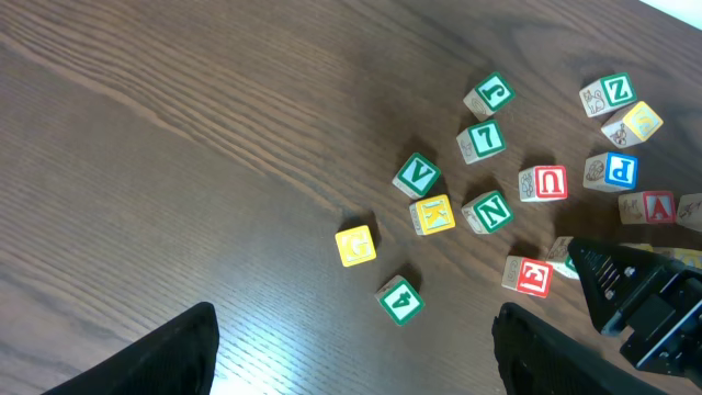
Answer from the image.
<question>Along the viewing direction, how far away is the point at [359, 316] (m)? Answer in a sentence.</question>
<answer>The camera is separated from the point at [359, 316] by 0.335 metres.</answer>
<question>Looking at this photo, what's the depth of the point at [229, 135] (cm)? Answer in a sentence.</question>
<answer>The point at [229, 135] is at a depth of 34.8 centimetres.</answer>
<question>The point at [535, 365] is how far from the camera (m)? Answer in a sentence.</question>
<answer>The camera sees the point at [535, 365] at a depth of 0.075 metres.</answer>
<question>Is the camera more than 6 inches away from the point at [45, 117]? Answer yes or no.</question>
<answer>Yes</answer>
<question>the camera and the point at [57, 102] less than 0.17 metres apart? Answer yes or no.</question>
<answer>No</answer>
